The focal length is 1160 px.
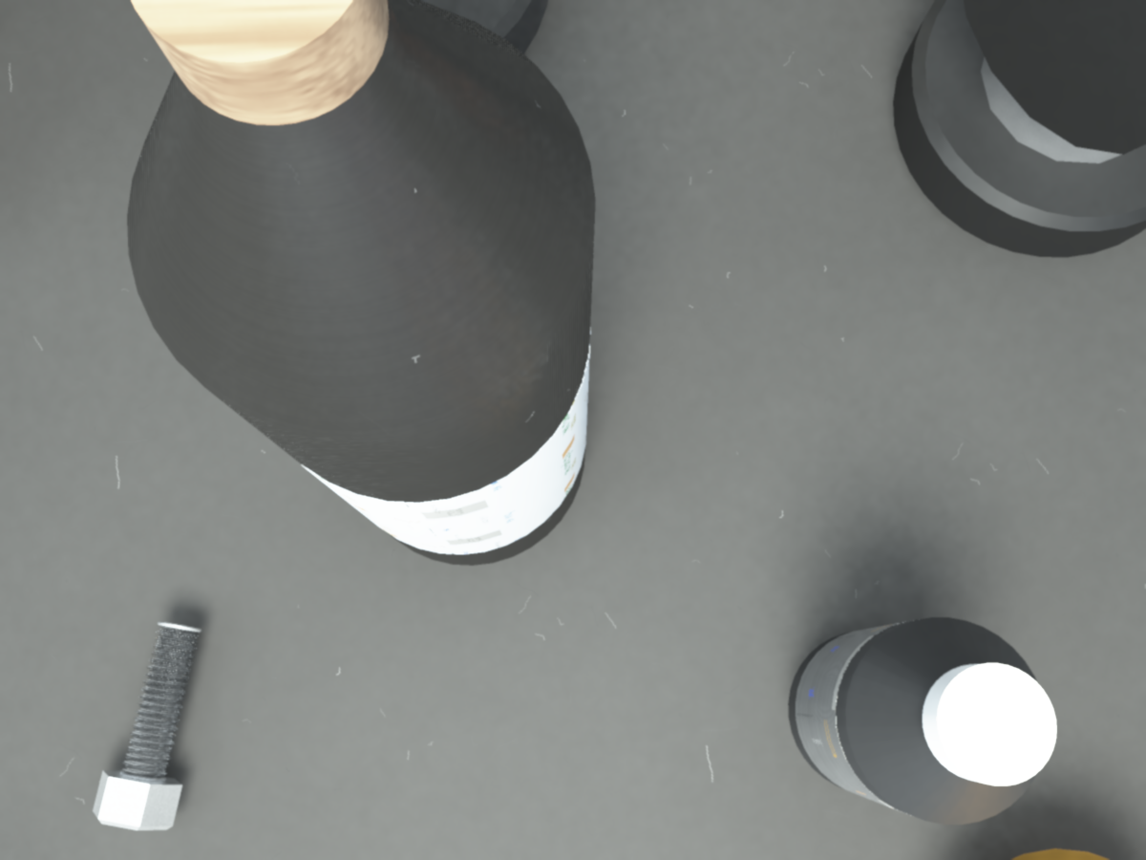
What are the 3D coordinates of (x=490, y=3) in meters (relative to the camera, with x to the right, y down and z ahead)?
(-0.032, -0.164, 0.447)

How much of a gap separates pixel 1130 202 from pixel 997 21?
0.097 m

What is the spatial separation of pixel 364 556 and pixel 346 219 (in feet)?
0.919

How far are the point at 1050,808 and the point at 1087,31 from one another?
0.265 m

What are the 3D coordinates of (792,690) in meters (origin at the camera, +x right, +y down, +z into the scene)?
(0.080, 0.095, 0.421)

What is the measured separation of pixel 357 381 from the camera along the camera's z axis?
197 mm

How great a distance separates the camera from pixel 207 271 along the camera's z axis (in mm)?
186

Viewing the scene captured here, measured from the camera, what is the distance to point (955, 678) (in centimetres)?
29.6

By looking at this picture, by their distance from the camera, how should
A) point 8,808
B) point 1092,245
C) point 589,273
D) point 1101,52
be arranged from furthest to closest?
1. point 1092,245
2. point 8,808
3. point 1101,52
4. point 589,273

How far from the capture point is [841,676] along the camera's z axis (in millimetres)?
350

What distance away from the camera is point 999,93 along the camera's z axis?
16.82 inches

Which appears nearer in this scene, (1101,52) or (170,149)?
(170,149)

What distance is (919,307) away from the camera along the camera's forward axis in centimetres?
45.7

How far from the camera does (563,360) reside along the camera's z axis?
238 millimetres

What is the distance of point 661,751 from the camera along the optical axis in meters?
0.421

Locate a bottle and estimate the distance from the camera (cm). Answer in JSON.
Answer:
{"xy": [376, 256], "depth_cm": 17.8}

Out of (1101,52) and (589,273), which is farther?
(1101,52)

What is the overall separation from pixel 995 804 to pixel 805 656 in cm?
11.3
